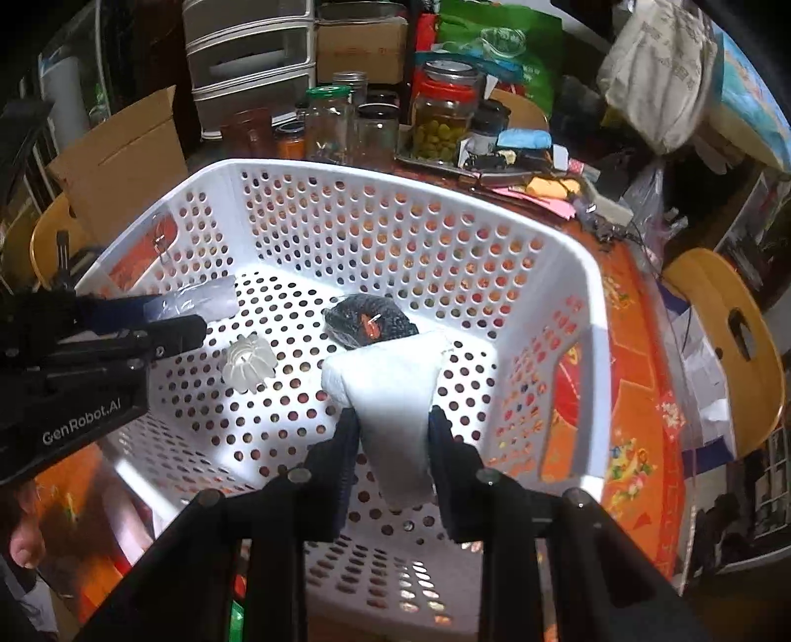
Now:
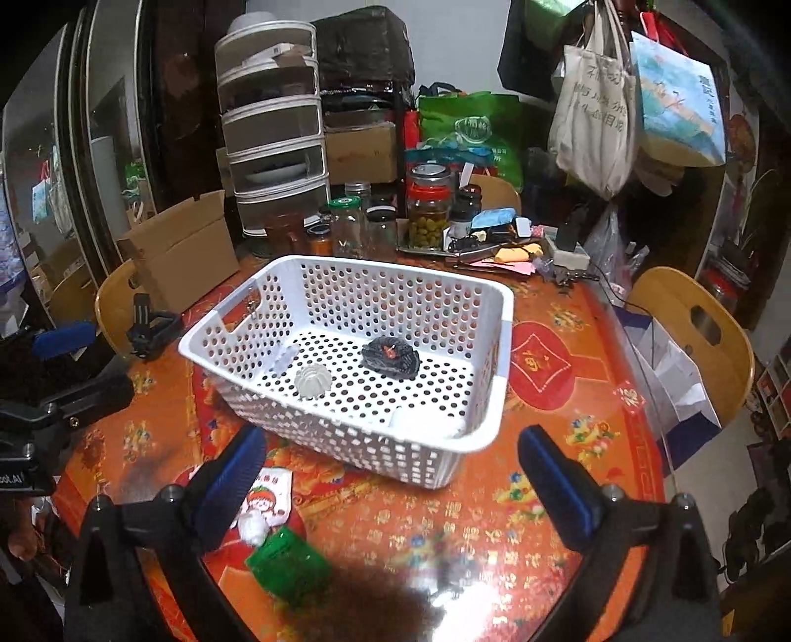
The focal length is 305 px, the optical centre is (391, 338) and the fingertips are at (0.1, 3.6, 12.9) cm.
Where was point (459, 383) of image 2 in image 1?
[475, 381]
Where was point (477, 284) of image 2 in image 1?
[536, 232]
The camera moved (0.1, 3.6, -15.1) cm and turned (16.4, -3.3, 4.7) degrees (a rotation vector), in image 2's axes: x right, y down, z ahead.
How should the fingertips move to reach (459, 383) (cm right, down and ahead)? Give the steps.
Same point in image 1: (475, 381)
Lens distortion: small
Corrected for the turn = (475, 381) rotated by (-16.4, 3.3, -4.7) degrees = (510, 469)
Parallax in y = 469 - 383 = 86 px
Pixels from centre = 469 - 338 = 131 px
Depth = (focal length * move down - pixels from centre * move ahead) / parallax = (305 * 3.6 - 131 * (-15.1)) / 86 = (1098 - (-1978.1)) / 86 = 3076.1 / 86 = 35.8 cm
Right of the camera ≈ 8.2 cm
Down from the camera ≈ 5.4 cm
Offset = (right, down, depth) - fingertips = (8.2, 5.4, 35.8) - (0.1, 3.6, 12.9) = (8.1, 1.8, 22.9) cm
Between the fingers? no
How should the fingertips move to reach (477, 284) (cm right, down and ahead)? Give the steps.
Same point in image 1: (536, 232)
Lens distortion: too large to triangulate
Depth ≈ 32.3 cm
Right of the camera ≈ 9.4 cm
Down from the camera ≈ -6.0 cm
Offset = (right, down, depth) - fingertips = (9.4, -6.0, 32.3) - (0.1, 3.6, 12.9) = (9.3, -9.6, 19.4) cm
Between the fingers? no
